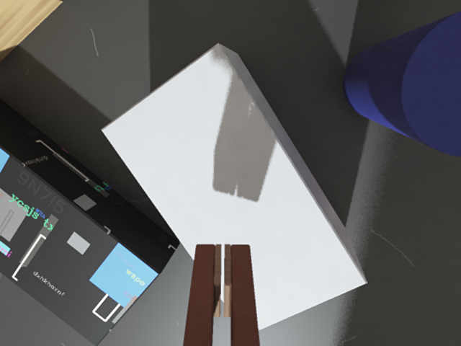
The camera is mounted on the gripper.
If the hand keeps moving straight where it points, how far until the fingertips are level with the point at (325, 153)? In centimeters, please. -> 6.1 cm
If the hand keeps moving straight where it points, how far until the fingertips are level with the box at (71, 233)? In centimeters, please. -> 4.3 cm
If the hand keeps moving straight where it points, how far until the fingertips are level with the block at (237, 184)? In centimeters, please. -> 2.1 cm
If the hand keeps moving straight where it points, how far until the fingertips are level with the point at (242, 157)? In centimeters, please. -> 2.2 cm
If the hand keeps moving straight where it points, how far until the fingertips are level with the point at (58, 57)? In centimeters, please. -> 9.1 cm
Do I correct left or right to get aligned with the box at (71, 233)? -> Left
